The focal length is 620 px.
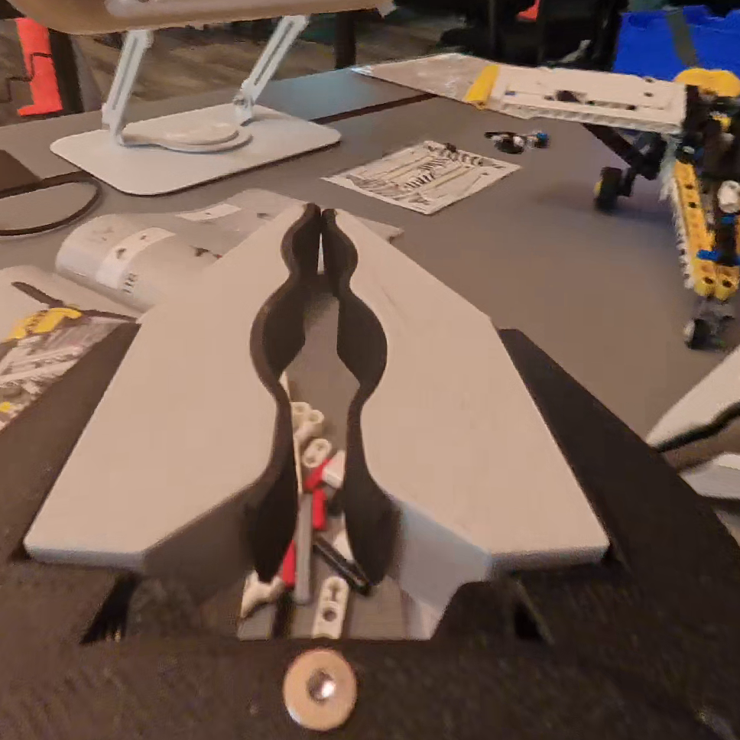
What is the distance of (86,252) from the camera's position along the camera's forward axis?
1.036ft

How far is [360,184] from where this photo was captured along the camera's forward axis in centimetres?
47.0

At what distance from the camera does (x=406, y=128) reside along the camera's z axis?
0.59 meters

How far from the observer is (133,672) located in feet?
0.18

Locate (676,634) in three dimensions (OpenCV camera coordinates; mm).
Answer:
(28, 23, 65)

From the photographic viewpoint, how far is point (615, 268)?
0.39 metres

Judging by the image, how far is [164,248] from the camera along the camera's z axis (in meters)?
0.31

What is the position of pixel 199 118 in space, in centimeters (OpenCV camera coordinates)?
(-17.1, -25.5, 56.8)

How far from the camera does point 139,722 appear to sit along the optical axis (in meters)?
0.05

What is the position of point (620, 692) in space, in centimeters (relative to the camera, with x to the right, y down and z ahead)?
(2.0, 2.5, 5.7)

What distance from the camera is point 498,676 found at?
0.06 metres

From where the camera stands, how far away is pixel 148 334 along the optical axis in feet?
0.30
